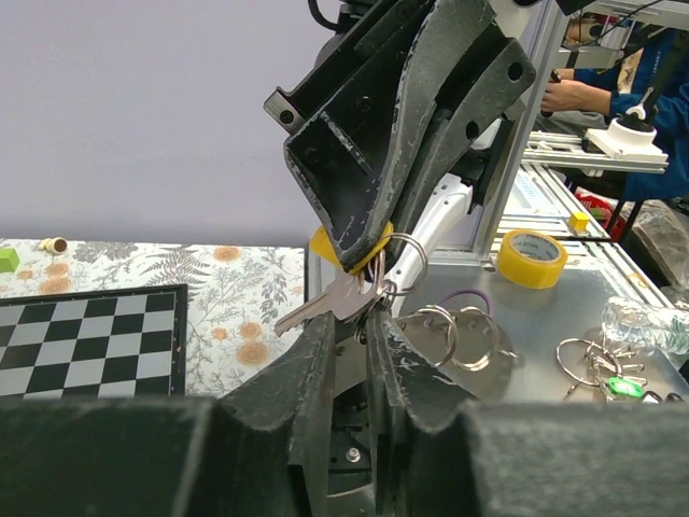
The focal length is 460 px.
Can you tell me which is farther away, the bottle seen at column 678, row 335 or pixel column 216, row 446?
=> bottle seen at column 678, row 335
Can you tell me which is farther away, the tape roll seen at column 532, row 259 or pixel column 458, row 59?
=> tape roll seen at column 532, row 259
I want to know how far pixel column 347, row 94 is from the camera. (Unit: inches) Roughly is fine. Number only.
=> 7
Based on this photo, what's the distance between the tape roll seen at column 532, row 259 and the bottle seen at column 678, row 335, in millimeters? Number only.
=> 223
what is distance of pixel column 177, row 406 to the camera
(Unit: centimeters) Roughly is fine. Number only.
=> 3
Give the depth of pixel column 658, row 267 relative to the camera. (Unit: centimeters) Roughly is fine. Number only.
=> 206
